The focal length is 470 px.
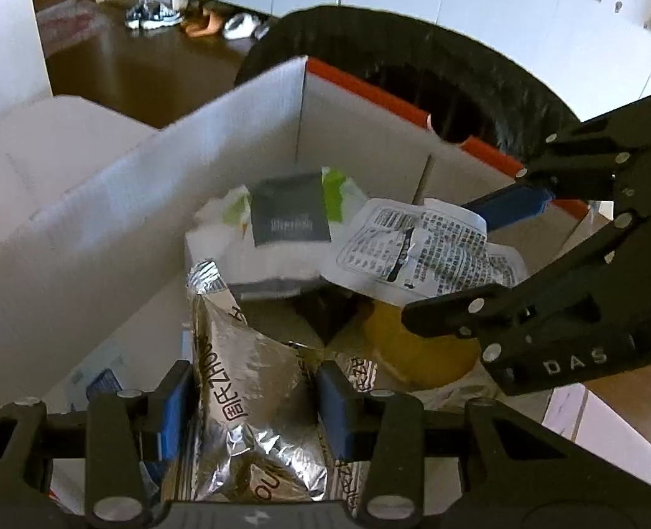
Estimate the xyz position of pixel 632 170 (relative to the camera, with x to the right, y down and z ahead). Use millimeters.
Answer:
(120, -35, 149)

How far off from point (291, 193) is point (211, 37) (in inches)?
86.72

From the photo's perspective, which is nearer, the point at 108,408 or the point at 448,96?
the point at 108,408

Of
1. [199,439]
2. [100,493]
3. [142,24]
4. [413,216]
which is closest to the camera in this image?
[100,493]

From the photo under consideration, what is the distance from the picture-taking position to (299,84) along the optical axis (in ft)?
0.99

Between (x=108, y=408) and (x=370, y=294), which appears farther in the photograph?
(x=370, y=294)

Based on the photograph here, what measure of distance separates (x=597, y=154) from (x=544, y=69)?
1.66 meters

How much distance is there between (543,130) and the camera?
0.52m

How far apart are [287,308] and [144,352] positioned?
0.302 feet

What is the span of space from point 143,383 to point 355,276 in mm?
143

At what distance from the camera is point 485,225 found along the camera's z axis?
0.698 ft

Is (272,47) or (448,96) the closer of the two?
(448,96)

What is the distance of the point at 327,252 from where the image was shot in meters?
0.26

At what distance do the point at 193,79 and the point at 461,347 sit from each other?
6.219 ft

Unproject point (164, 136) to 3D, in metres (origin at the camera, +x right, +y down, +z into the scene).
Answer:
(-0.082, -0.067, 0.223)

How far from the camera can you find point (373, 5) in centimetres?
170.4

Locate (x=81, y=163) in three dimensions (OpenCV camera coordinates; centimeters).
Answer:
(-21.2, -9.0, 36.1)

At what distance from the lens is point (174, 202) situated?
0.26 metres

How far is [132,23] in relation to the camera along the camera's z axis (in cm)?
208.4

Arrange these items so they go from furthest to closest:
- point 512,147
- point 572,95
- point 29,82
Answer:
point 572,95
point 29,82
point 512,147

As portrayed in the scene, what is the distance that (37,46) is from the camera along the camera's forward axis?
39.55 inches

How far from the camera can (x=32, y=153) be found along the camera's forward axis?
359 mm

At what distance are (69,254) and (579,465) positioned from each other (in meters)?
0.22
